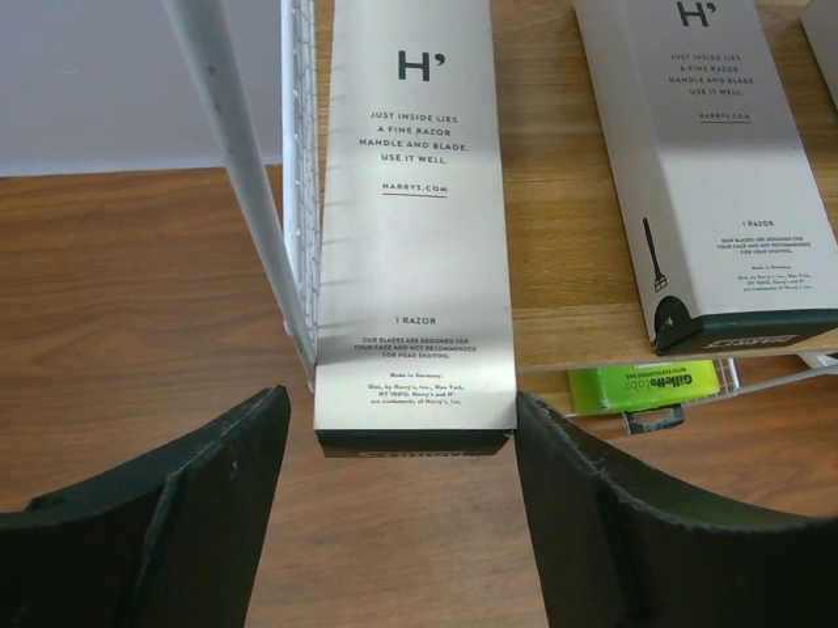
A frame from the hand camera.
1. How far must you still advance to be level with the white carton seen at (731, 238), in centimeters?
4.7 cm
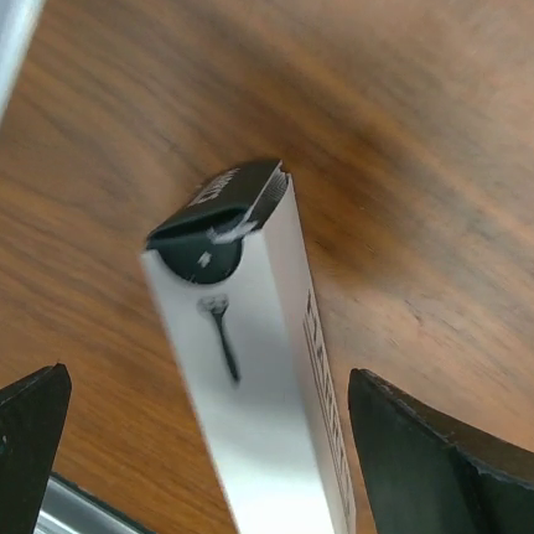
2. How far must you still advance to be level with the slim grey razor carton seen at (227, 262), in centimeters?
0.5 cm
